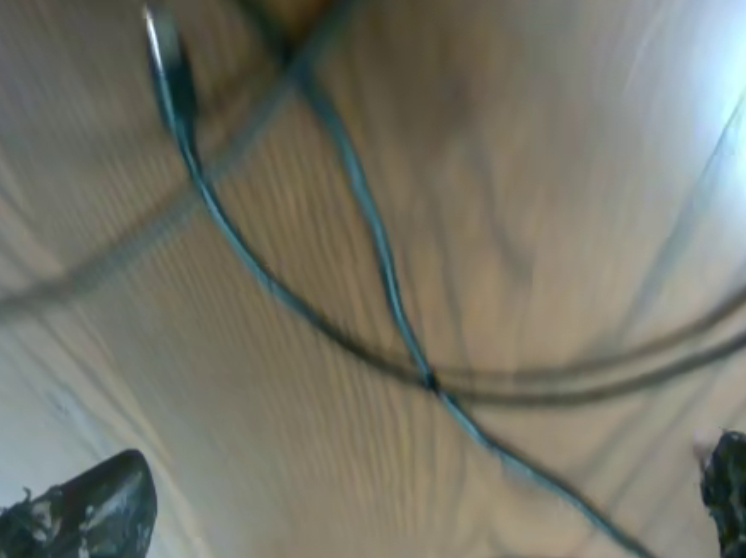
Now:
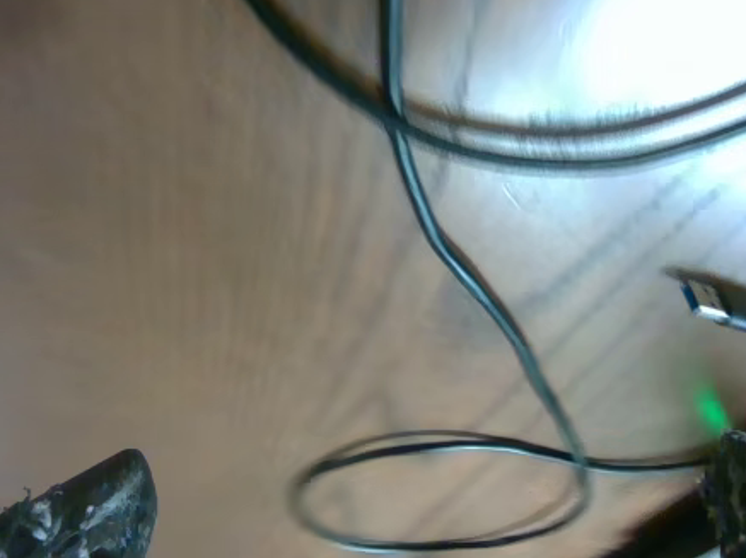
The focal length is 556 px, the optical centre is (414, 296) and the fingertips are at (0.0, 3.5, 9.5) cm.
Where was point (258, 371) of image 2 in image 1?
[397, 514]
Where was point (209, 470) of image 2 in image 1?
out of view
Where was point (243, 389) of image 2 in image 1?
[388, 524]
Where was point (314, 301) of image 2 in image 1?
[417, 471]
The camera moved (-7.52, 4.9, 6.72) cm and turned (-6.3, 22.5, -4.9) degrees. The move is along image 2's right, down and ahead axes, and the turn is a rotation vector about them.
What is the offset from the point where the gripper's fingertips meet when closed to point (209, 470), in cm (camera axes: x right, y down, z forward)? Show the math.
Match in image 1: out of view, so can't triangulate
Estimated depth ≈ 27.2 cm
Right of the camera = (x − centre x) × depth ÷ focal length = (209 − 414) × 27.2 ÷ 556 = -10.0 cm
Down from the camera = (y − centre y) × depth ÷ focal length = (470 − 296) × 27.2 ÷ 556 = 8.5 cm
Offset = (right, down, depth) − fingertips = (-10.0, 8.5, 27.2) − (0.0, 3.5, 9.5) = (-10.0, 5.0, 17.7) cm
Is that point where the fingertips would close? no
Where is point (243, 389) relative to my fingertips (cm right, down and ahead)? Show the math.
Match in image 1: (388, 524)
Lens distortion: small
With the camera's turn undone = (388, 524) rotated by (6.3, -22.5, 4.9) degrees = (139, 462)
Disparity in x = 139 − 243 = -104 px
Pixels from centre = 139 − 414 = -275 px
Depth = (focal length × move right − pixels from centre × move ahead) ÷ disparity = (556 × (-7.52) − (-275) × 6.72) ÷ (-104) = (-4181.12 − (-1848)) ÷ (-104) = -2333.12 ÷ (-104) = 22.4 cm
Right of the camera = (x − centre x) × depth ÷ focal length = (243 − 414) × 22.4 ÷ 556 = -6.9 cm
Down from the camera = (y − centre y) × depth ÷ focal length = (389 − 296) × 22.4 ÷ 556 = 3.7 cm
Offset = (right, down, depth) − fingertips = (-6.9, 3.7, 22.4) − (0.0, 3.5, 9.5) = (-6.9, 0.2, 12.9) cm
Is that point where the fingertips would close? no
